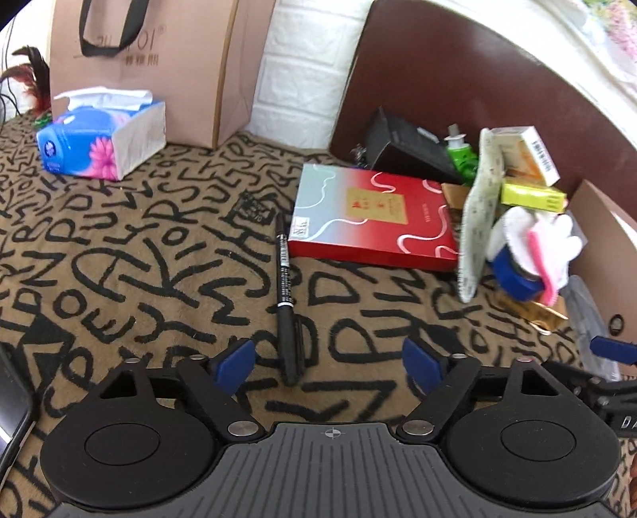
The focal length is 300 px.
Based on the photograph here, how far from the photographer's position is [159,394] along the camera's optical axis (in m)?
0.081

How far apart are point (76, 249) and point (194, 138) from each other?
0.626 feet

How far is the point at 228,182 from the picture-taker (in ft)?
0.880

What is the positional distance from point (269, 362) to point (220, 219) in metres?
0.129

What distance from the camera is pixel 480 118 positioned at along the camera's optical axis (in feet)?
1.055

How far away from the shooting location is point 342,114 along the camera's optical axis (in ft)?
1.174

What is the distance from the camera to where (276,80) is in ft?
1.131

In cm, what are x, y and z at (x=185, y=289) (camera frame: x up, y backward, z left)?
(-1.3, -17.7, 9.4)

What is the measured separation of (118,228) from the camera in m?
0.193

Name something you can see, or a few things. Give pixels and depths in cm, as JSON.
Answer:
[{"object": "black pen", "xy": [286, 303], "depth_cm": 18.4}, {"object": "red flat box", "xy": [374, 217], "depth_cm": 23.8}, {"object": "brown paper bag", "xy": [143, 68], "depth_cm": 22.6}, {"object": "tissue pack", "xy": [104, 138], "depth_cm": 19.5}]

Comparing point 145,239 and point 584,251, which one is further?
point 584,251

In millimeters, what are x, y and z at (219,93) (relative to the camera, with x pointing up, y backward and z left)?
(188, -259, 117)

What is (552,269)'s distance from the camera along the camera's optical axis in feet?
0.704

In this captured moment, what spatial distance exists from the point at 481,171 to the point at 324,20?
27.1cm

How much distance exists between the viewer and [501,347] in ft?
0.689

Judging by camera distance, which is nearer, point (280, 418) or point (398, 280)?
point (280, 418)

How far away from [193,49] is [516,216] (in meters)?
0.354

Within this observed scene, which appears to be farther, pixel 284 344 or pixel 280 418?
pixel 284 344
